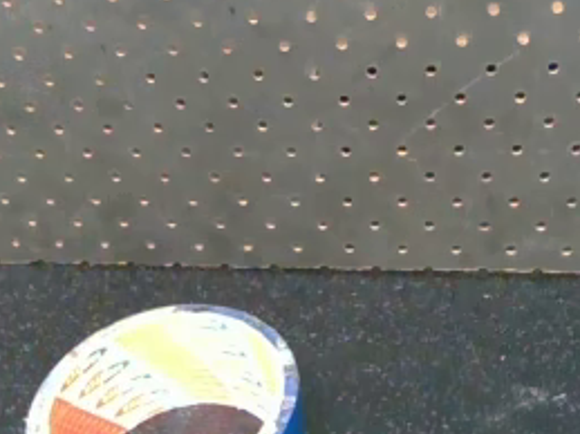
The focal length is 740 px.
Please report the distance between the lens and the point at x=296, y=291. 36.1cm
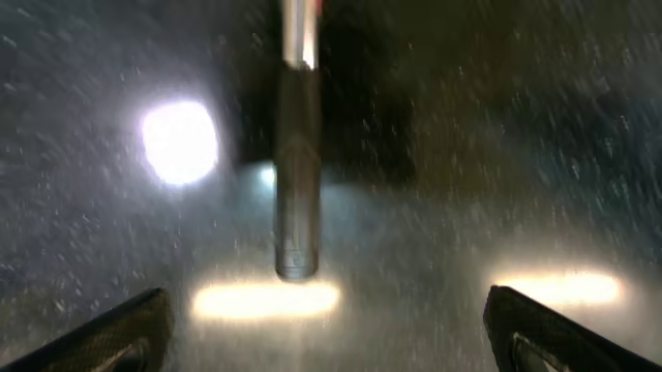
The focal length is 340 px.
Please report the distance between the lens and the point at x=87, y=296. 13.5cm
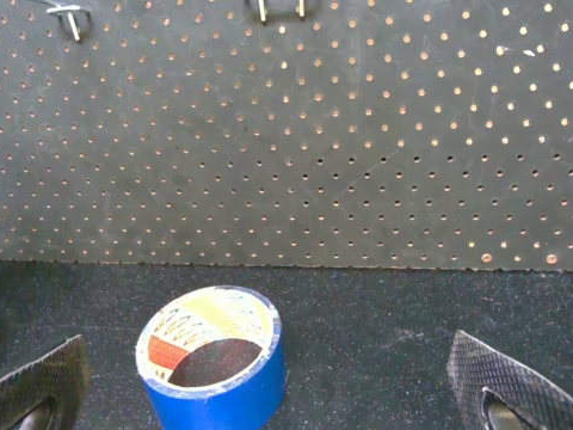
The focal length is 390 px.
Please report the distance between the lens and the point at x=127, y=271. 38.3cm
